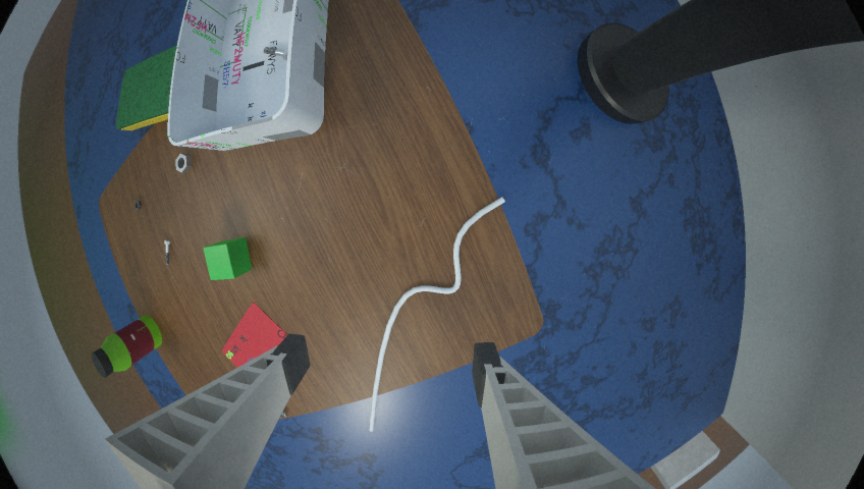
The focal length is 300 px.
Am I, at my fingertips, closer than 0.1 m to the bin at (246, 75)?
nope

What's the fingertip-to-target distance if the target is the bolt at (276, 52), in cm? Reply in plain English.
The Euclidean distance from the gripper fingertips to the bolt at (276, 52) is 23.8 cm.

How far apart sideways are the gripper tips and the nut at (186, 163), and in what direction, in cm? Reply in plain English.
Measured left/right from the fingertips, the nut at (186, 163) sits 20.0 cm to the left.

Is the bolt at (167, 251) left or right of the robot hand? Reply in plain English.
To center on the bolt at (167, 251), the arm must translate left.

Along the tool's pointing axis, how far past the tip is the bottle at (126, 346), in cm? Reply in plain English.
The axial distance from the jaws to the bottle at (126, 346) is 3.2 cm.

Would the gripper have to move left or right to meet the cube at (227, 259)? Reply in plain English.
Horizontally, the cube at (227, 259) is offset from the gripper to the left.

